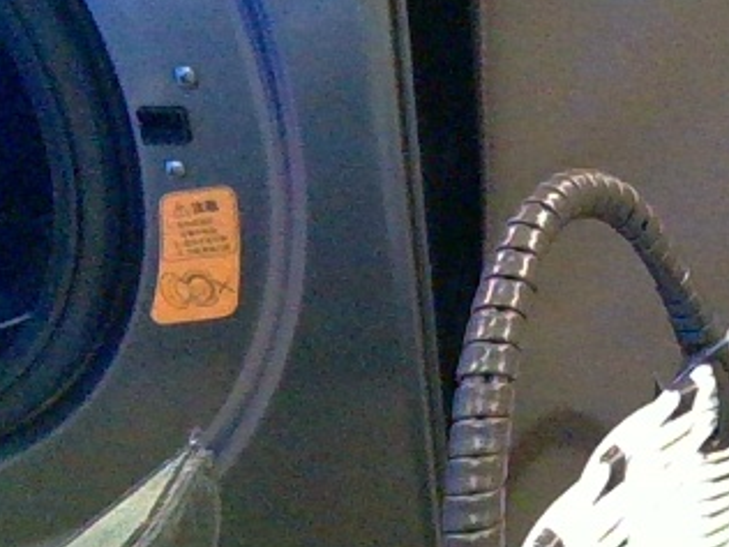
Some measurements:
> Where in the image do you see a washing machine, and how far from the camera (in cm)?
(317, 151), 34 cm
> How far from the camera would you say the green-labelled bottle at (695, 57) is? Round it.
I'd need a view that shows the green-labelled bottle, and this one doesn't.
